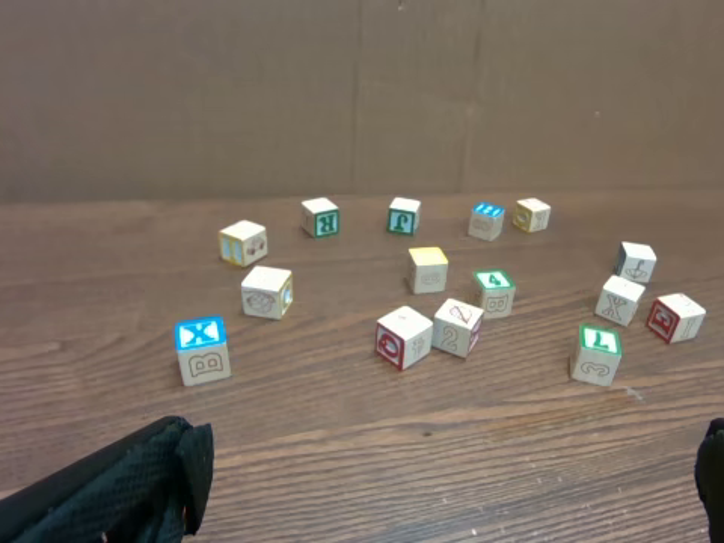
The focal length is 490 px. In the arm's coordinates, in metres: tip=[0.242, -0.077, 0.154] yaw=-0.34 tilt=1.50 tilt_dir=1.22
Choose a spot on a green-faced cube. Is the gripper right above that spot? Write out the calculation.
Green-faced cube: at (596, 356)
Where the gripper would land: below the picture
Offset right in the picture ~ 0.133 m
Offset up in the picture ~ 0.211 m
Picture right, in the arm's axes = (cos(yaw), sin(yaw)) = (cos(-0.34), sin(-0.34)) = (0.943, -0.333)
Picture up, in the arm's axes = (-sin(yaw), cos(yaw)) = (0.333, 0.943)
Move = offset right * picture right + offset up * picture up = 0.133 * (0.943, -0.333) + 0.211 * (0.333, 0.943) = (0.196, 0.155) m
Goal = tip + move = (0.242, -0.077) + (0.196, 0.155) = (0.438, 0.078) m
Distance to move = sqrt(0.196**2 + 0.155**2) = 0.250 m
Lined up (within 0.02 m)? 0.250 >= 0.02, so no
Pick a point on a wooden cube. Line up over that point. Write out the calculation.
Wooden cube: at (401, 338)
Where the gripper would land: below the picture
Offset right in the picture ~ -0.008 m
Offset up in the picture ~ 0.208 m
Picture right, in the arm's axes = (cos(yaw), sin(yaw)) = (cos(-0.34), sin(-0.34)) = (0.943, -0.333)
Picture up, in the arm's axes = (-sin(yaw), cos(yaw)) = (0.333, 0.943)
Move = offset right * picture right + offset up * picture up = -0.008 * (0.943, -0.333) + 0.208 * (0.333, 0.943) = (0.062, 0.199) m
Goal = tip + move = (0.242, -0.077) + (0.062, 0.199) = (0.304, 0.122) m
Distance to move = sqrt(0.062**2 + 0.199**2) = 0.208 m
Lined up already (within 0.02 m)? 0.208 >= 0.02, so no
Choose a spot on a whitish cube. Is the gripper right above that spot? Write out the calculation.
Whitish cube: at (264, 287)
Where the gripper would land: below the picture
Offset right in the picture ~ -0.116 m
Offset up in the picture ~ 0.254 m
Picture right, in the arm's axes = (cos(yaw), sin(yaw)) = (cos(-0.34), sin(-0.34)) = (0.943, -0.333)
Picture up, in the arm's axes = (-sin(yaw), cos(yaw)) = (0.333, 0.943)
Move = offset right * picture right + offset up * picture up = -0.116 * (0.943, -0.333) + 0.254 * (0.333, 0.943) = (-0.025, 0.278) m
Goal = tip + move = (0.242, -0.077) + (-0.025, 0.278) = (0.217, 0.201) m
Distance to move = sqrt((-0.025)**2 + 0.278**2) = 0.279 m
Lined up (within 0.02 m)? 0.279 >= 0.02, so no
